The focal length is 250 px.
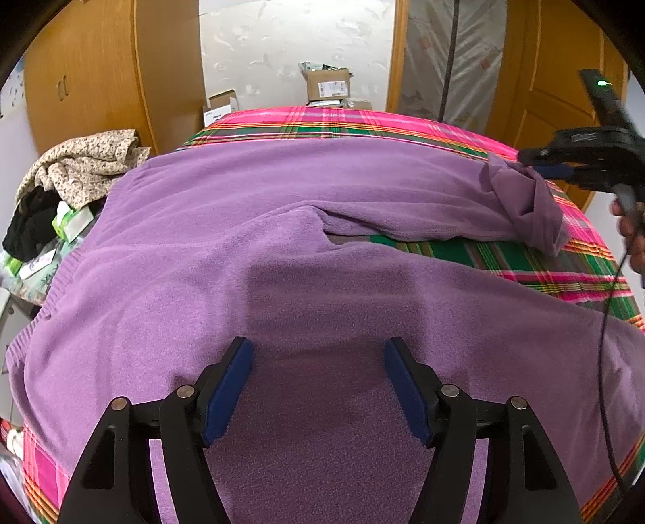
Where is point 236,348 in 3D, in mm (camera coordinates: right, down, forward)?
(-36, 30, 99)

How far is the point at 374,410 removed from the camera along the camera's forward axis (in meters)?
0.100

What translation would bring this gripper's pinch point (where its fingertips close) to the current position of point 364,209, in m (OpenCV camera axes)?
(0.029, -0.081, 0.031)

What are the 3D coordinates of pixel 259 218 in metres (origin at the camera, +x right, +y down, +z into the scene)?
(-0.039, -0.037, 0.151)

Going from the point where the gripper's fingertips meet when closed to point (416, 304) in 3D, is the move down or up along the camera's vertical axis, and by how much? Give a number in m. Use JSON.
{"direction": "up", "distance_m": 0.020}

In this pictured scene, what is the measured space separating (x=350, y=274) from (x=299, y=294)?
31 millimetres

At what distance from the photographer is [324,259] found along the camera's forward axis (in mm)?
137

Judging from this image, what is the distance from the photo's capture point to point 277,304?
0.125 meters

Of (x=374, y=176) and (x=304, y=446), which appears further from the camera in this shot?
(x=374, y=176)

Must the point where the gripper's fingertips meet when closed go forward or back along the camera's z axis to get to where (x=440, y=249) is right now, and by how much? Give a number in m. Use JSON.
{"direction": "forward", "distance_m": 0.046}

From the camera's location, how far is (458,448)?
0.048 meters

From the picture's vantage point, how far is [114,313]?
11.7 centimetres

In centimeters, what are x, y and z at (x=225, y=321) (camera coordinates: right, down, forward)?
(-4.9, 2.3, 11.9)

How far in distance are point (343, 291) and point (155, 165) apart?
11.22 inches

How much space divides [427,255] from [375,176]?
99 mm

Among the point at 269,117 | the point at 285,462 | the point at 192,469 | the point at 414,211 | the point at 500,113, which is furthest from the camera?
the point at 500,113

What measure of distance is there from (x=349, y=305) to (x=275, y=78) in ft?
4.289

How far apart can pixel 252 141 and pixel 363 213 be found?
196mm

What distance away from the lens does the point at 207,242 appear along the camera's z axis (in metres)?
0.155

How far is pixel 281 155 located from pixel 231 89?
3.875ft

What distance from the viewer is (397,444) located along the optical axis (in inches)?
3.56

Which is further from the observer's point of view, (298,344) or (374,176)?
(374,176)

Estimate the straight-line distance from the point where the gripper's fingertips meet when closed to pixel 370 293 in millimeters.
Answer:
37

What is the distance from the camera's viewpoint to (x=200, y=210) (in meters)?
0.178

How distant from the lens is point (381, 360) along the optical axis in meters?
0.113

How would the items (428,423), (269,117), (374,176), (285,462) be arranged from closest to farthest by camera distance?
(428,423) < (285,462) < (374,176) < (269,117)

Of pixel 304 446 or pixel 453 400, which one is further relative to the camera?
pixel 304 446
